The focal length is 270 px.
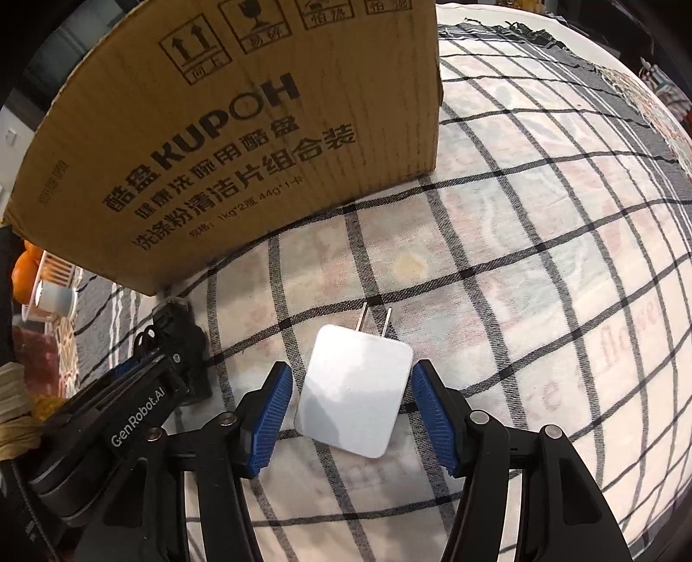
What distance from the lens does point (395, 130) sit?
0.108 metres

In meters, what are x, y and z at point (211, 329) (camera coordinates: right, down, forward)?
(-0.091, 0.021, 0.158)

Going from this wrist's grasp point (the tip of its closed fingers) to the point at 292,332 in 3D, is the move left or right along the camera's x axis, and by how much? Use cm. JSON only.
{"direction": "left", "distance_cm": 3.3}

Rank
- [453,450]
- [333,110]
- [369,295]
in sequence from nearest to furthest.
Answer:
[453,450] < [333,110] < [369,295]

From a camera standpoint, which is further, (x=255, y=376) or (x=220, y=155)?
(x=255, y=376)

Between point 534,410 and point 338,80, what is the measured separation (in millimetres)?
176

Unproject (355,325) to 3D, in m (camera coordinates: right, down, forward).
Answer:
(0.003, 0.015, 0.139)

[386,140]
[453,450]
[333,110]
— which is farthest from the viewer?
[386,140]

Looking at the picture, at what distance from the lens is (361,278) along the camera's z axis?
0.144 meters

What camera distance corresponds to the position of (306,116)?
8.8cm

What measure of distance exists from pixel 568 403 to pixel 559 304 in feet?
0.185

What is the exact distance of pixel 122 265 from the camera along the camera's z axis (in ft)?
0.402

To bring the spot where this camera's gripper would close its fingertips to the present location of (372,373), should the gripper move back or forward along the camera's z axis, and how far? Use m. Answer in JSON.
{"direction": "back", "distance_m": 0.020}

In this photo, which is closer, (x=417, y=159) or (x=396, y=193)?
(x=417, y=159)

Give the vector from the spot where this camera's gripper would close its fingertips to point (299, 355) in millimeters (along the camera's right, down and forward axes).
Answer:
(-29, -5, 12)

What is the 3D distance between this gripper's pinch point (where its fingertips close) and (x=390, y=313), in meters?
0.035

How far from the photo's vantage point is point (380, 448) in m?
0.101

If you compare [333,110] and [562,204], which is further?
[562,204]

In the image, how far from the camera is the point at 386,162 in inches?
5.09

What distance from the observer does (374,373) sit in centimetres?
10.9

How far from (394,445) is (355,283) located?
88 millimetres

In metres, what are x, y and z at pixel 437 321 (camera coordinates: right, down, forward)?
(0.044, 0.012, 0.130)

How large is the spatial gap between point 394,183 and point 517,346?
0.382 feet

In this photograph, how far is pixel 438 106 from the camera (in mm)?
98

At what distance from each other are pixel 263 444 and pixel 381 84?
0.455 feet

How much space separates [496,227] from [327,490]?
0.582ft

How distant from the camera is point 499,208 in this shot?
0.449 ft
